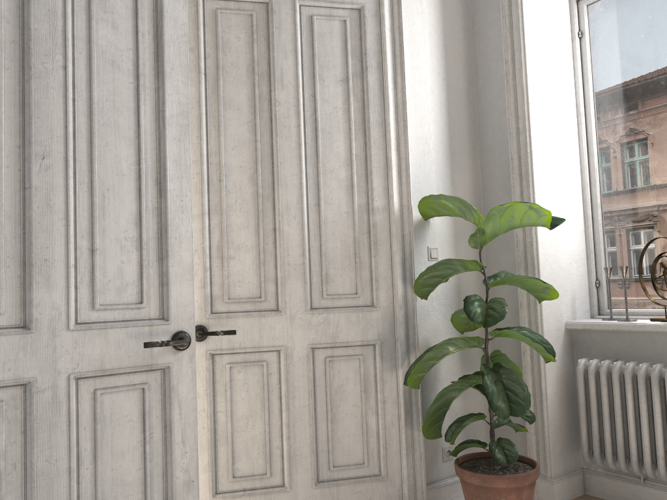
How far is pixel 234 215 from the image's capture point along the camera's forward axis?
2864mm

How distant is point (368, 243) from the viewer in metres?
3.00

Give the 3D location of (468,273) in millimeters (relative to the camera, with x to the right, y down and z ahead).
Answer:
(772, 108, 3314)

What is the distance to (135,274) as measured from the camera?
226 cm

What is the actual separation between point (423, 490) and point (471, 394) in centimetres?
61

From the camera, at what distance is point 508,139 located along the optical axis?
10.8 feet

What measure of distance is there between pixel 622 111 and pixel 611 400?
5.25ft

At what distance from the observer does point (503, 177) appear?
330 centimetres

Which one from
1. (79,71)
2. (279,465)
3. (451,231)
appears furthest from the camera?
(451,231)

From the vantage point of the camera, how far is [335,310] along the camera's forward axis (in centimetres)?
291

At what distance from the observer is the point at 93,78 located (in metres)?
2.21

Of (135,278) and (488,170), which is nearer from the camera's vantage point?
(135,278)

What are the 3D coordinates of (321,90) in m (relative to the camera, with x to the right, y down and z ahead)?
(-0.06, -0.86, 3.01)

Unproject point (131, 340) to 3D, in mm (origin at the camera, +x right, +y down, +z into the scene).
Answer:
(-772, 329, 2213)

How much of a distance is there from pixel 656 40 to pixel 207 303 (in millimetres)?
2745

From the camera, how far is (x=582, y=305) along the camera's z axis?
131 inches

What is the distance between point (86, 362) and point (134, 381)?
201mm

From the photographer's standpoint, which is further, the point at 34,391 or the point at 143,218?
the point at 143,218

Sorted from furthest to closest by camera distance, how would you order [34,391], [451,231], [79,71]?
[451,231] > [79,71] > [34,391]

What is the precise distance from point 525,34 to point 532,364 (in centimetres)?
182

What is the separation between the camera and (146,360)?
7.35ft

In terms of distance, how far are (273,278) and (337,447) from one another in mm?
903
